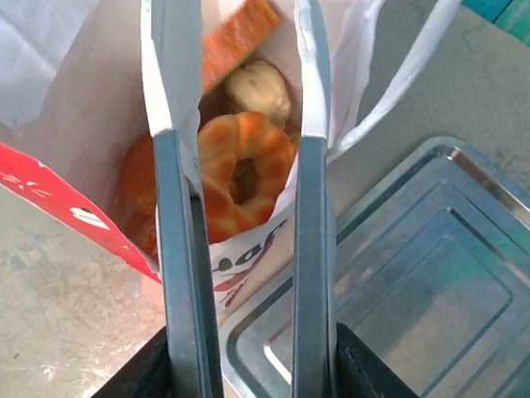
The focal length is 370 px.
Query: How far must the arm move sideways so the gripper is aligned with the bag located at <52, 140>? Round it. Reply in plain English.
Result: The arm's lateral step to align the jaws with the bag located at <52, 140> is 11 cm left.
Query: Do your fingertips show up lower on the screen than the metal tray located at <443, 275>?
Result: Yes.
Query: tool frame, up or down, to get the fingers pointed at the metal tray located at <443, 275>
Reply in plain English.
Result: In the gripper frame, pointing straight at the metal tray located at <443, 275> requires the gripper to move down.
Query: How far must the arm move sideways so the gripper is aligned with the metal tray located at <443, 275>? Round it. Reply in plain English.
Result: The arm's lateral step to align the jaws with the metal tray located at <443, 275> is 19 cm right.
